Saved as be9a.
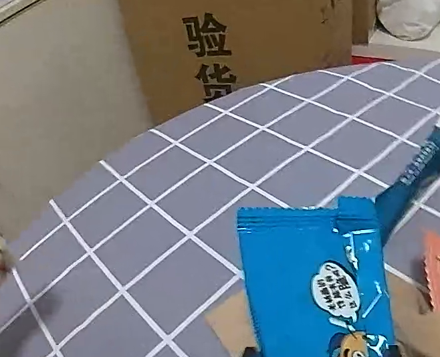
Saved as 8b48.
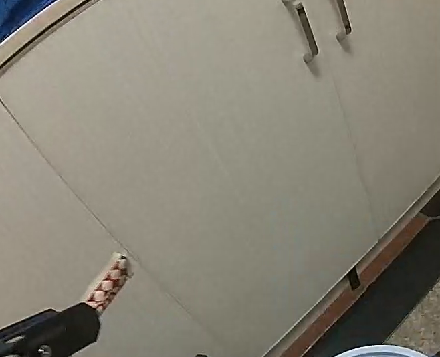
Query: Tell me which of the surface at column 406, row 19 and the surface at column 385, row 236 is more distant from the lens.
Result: surface at column 385, row 236
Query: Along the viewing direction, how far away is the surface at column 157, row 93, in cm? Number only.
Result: 46.5
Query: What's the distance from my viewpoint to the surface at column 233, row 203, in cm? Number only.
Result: 58.0
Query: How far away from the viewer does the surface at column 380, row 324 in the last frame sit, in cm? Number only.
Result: 76.0
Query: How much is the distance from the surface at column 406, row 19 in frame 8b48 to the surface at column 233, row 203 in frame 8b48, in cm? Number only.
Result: 42.6
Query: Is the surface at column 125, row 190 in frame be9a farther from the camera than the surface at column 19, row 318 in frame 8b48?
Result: No.
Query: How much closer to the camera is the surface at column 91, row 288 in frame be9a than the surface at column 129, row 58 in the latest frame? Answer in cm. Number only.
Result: 26.4
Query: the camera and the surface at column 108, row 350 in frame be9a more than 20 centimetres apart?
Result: No.
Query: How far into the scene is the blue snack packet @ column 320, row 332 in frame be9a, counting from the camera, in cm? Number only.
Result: 11.4
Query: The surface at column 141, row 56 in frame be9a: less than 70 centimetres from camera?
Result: No.
